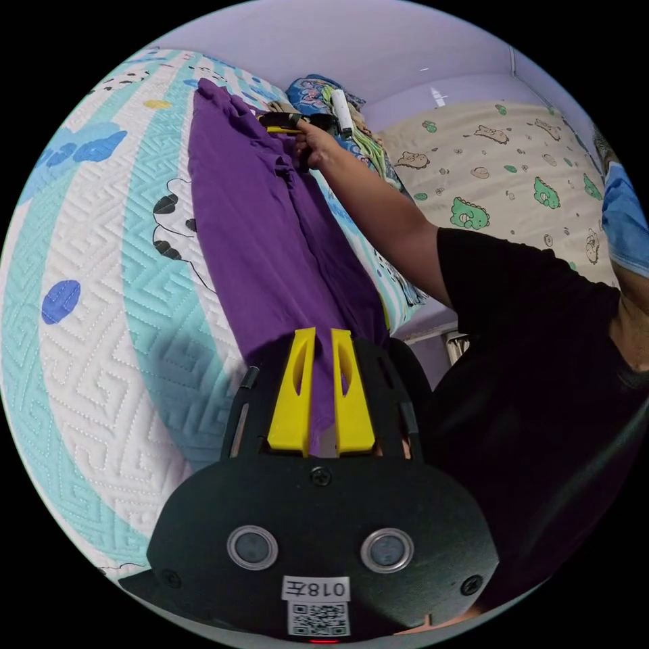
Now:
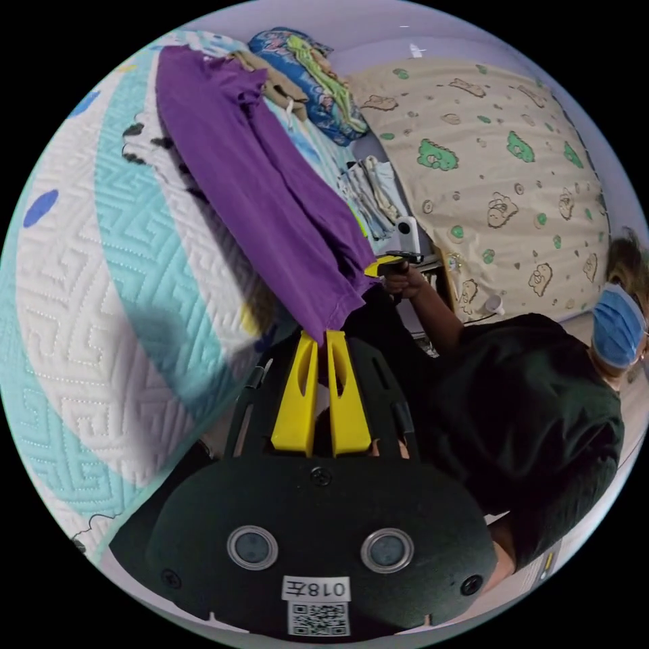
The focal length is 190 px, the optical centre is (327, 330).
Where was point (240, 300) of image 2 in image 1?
hidden
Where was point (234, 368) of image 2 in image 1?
hidden
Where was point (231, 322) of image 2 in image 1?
hidden
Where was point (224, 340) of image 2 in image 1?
hidden
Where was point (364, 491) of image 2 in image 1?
on the gripper
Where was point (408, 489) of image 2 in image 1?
on the gripper
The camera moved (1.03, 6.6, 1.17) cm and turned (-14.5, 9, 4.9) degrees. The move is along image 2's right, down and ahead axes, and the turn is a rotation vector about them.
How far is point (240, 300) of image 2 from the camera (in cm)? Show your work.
In image 1: hidden, so can't triangulate
Estimated depth ~ 15.5 cm
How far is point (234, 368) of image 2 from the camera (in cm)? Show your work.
In image 1: hidden, so can't triangulate
Estimated depth ~ 15.1 cm
